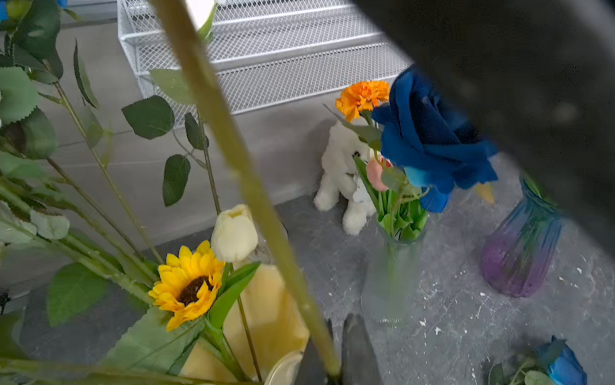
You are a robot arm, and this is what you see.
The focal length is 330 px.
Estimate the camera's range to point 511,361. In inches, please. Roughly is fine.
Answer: 20
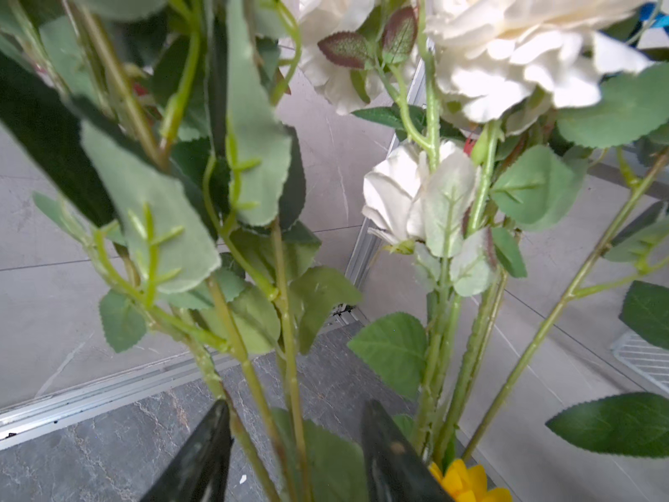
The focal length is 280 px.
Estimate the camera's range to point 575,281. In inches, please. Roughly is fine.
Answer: 6
